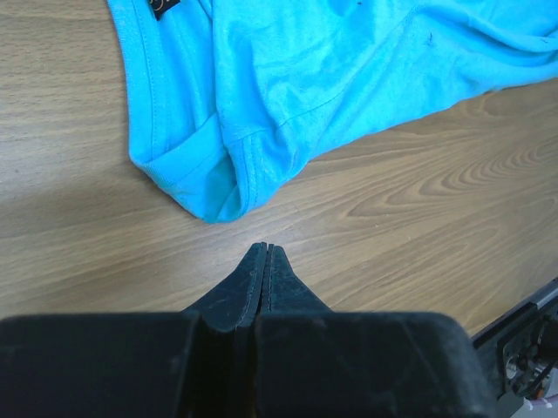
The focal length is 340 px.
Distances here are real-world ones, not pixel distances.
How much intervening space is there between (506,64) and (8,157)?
1.422 feet

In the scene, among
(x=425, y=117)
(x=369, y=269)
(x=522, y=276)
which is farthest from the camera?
(x=522, y=276)

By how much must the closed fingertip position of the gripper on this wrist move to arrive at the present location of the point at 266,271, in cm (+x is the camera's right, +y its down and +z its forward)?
(0.1, 0.2, -4.2)

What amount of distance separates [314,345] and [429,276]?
34.4 cm

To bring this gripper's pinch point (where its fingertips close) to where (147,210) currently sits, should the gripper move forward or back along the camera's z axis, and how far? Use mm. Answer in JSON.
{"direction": "forward", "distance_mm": 48}

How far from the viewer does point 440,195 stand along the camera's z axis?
1.113ft

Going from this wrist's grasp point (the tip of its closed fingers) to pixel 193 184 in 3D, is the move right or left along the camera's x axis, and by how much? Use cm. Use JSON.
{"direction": "left", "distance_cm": 4.5}

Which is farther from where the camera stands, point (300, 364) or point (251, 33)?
point (251, 33)

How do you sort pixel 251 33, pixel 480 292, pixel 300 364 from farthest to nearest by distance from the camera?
1. pixel 480 292
2. pixel 251 33
3. pixel 300 364

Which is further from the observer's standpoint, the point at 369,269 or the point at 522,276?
the point at 522,276

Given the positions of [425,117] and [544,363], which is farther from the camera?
[544,363]

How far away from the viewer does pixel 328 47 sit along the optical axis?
9.11 inches

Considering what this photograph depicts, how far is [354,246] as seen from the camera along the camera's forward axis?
28.4cm

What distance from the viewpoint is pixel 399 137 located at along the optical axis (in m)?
0.30

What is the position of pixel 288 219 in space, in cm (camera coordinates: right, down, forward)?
(0.5, 0.4, 24.8)

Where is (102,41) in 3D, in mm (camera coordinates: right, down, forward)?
(-95, -92, 179)

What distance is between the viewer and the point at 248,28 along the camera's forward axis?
0.21 metres

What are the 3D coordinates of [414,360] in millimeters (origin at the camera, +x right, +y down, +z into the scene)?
(12, 13, 31)

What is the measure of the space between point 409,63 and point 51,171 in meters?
0.27

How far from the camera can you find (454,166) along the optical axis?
1.141 ft

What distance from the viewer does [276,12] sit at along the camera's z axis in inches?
8.59

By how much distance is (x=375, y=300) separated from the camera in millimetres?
302

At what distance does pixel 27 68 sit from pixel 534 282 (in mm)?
580

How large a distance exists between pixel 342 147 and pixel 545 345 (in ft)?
1.35

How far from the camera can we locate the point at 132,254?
19.5 cm

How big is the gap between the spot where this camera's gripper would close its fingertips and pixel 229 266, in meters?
0.09

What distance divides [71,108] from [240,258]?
0.426ft
